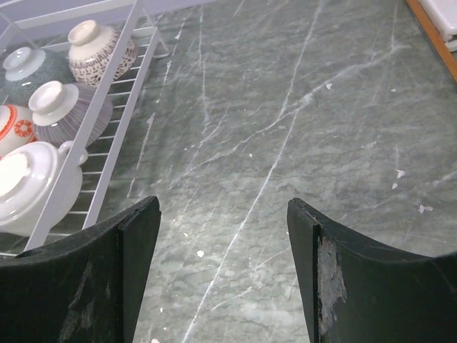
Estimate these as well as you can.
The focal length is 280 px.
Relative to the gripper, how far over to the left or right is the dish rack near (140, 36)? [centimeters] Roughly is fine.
Left by 16 centimeters
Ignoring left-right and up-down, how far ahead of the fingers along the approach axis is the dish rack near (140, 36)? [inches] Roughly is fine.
Around 15 inches
